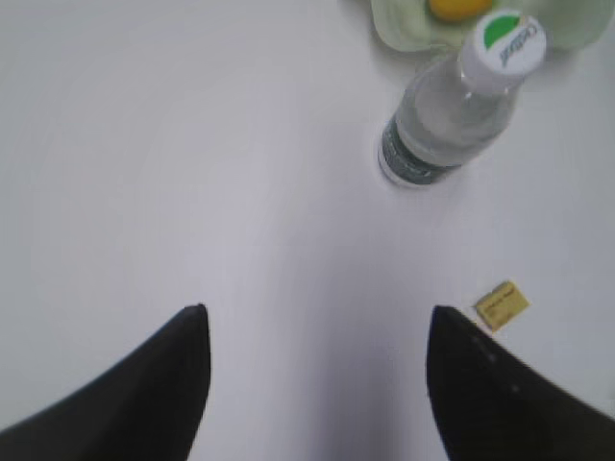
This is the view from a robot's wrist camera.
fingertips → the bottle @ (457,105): 0.170 m
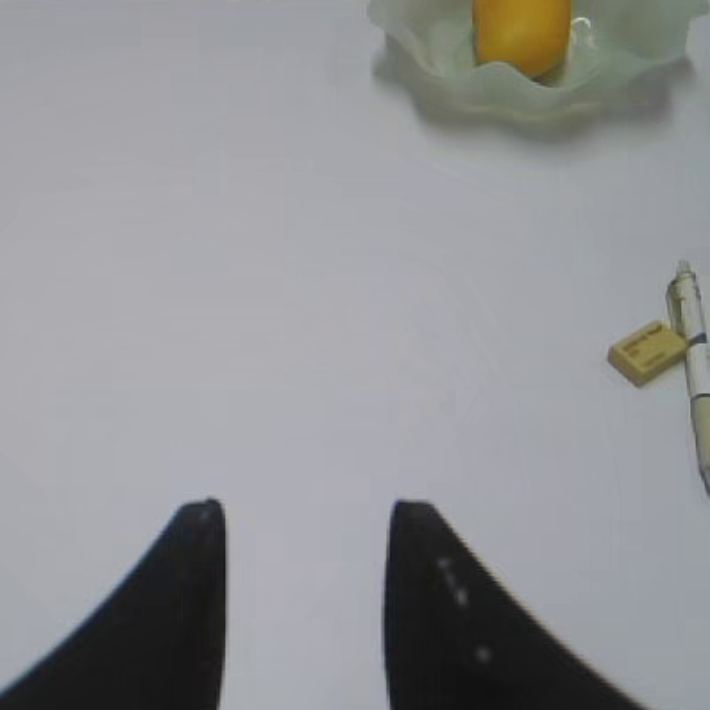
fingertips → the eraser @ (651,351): 0.355 m
